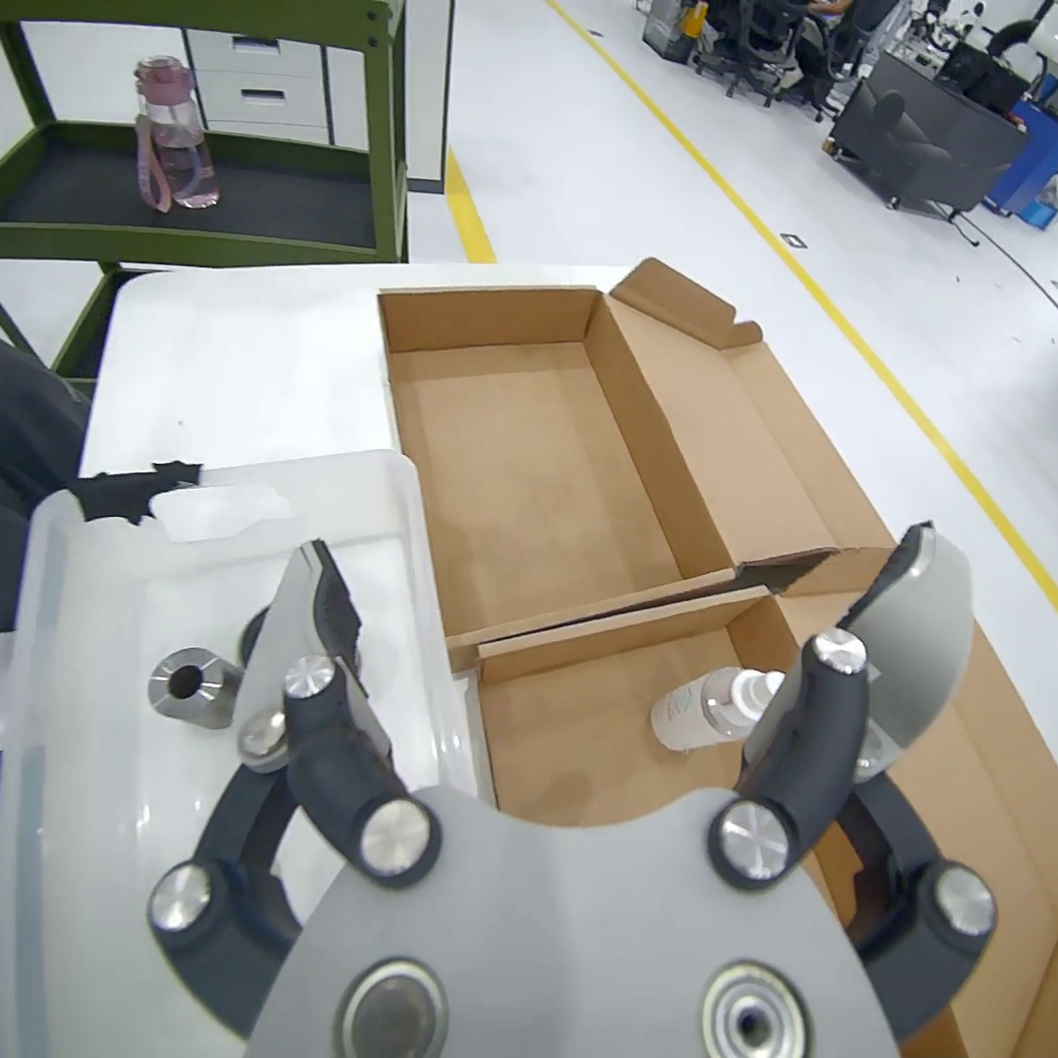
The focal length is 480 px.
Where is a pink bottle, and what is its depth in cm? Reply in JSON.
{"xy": [170, 129], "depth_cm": 70.3}
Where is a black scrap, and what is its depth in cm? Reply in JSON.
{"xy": [138, 489], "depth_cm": 25.6}
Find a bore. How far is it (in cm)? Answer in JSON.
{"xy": [186, 684], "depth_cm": 26.1}
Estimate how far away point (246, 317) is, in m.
0.46
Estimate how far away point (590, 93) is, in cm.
267.7
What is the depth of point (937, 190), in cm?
295.3
